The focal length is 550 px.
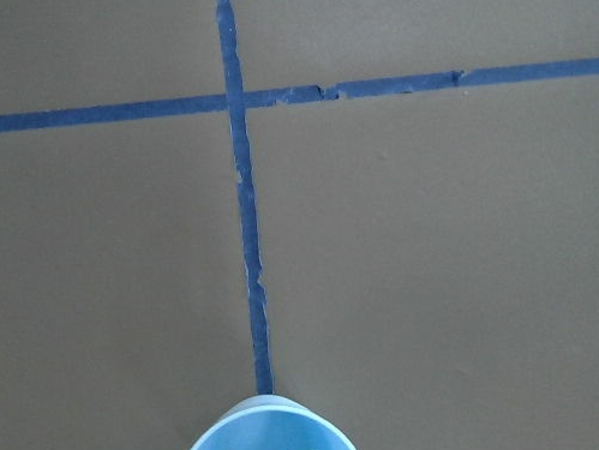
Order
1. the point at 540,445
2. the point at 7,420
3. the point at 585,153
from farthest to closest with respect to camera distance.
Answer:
1. the point at 585,153
2. the point at 540,445
3. the point at 7,420

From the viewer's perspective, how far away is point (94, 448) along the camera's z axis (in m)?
0.283

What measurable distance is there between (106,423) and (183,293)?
0.078 meters

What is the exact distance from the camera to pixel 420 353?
0.305 metres

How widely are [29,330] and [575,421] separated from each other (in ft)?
0.981

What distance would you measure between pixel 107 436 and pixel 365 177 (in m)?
0.196

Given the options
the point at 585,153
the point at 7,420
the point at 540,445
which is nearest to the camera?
the point at 7,420

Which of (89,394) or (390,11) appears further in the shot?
(390,11)

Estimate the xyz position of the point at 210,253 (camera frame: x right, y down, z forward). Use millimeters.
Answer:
(-48, 16, 300)

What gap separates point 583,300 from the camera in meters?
0.317

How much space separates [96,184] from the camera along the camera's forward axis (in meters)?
0.298

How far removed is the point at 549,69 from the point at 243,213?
19.5 cm

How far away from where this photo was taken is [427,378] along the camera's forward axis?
11.96 inches

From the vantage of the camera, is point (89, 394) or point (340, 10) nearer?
point (89, 394)

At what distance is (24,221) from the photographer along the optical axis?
0.293 m

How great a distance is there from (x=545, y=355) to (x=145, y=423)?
0.220 metres

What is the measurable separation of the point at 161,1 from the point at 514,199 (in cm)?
22.9

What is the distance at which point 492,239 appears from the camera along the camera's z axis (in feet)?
1.036

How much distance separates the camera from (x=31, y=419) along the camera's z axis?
0.282 meters

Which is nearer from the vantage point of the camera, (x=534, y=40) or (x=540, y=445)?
(x=540, y=445)

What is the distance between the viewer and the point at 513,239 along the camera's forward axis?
317 mm

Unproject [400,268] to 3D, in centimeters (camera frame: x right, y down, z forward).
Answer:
(5.5, 2.4, 30.9)

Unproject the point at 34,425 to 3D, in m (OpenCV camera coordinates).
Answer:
(-0.139, 0.105, 0.282)
